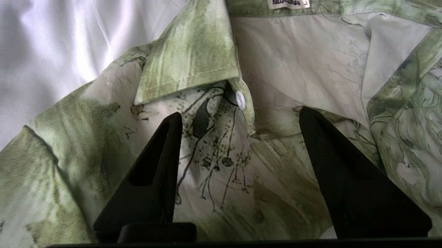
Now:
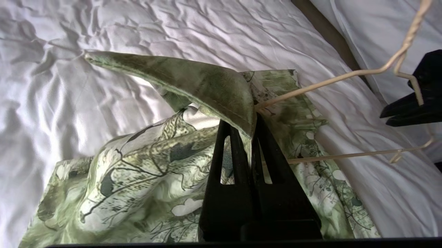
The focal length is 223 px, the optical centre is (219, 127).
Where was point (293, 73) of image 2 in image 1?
out of view
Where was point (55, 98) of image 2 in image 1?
[114, 8]
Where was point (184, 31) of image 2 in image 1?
out of view
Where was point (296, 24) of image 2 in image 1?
out of view
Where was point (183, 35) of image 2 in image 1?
out of view
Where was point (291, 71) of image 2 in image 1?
out of view
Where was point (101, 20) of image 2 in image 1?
out of view
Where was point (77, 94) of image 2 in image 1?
[156, 11]
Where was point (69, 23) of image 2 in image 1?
out of view
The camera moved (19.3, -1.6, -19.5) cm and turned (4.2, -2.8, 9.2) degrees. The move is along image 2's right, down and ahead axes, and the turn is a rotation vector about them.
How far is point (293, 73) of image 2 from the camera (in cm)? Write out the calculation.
Same point in image 1: out of view, so can't triangulate
Estimated depth ≈ 51.5 cm
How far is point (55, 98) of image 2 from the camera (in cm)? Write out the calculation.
Same point in image 1: (114, 8)
Lens distortion: small
Without the rotation = (114, 8) rotated by (-4.2, 2.8, -9.2) degrees = (115, 47)
Disparity in x = 115 − 55 = 60 px
Pixels from centre = 115 − 219 = -104 px
Depth = (focal length × move right − pixels from centre × move ahead) ÷ disparity = (223 × 19.3 − (-104) × (-19.5)) ÷ 60 = (4303.9 − 2028) ÷ 60 = 2275.9 ÷ 60 = 37.9 cm
